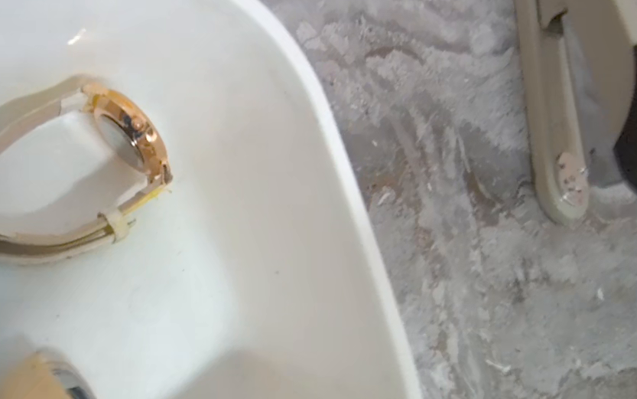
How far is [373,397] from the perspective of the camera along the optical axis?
5.94 inches

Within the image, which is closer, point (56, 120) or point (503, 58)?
point (56, 120)

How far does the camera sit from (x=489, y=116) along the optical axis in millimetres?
317

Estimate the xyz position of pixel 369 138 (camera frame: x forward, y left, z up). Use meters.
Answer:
(0.255, -0.020, 0.025)

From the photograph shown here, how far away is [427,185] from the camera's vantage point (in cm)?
27.4

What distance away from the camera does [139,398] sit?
15.6 centimetres

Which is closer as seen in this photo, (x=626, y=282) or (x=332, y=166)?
(x=332, y=166)

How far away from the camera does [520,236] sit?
312 millimetres

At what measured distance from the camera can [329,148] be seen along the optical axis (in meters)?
0.141

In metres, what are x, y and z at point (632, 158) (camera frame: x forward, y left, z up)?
(0.306, -0.141, 0.016)

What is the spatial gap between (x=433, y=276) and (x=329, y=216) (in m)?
0.130

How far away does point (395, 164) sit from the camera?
0.263 m

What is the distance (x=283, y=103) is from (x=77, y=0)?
58 mm

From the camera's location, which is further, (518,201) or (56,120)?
(518,201)

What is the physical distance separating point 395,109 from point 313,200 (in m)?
0.134

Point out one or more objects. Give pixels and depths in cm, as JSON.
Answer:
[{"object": "cream-and-gold watch", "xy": [134, 145], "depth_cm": 15.2}, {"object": "storage box", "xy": [271, 279], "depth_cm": 16.3}]

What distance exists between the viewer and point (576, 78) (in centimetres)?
34.5
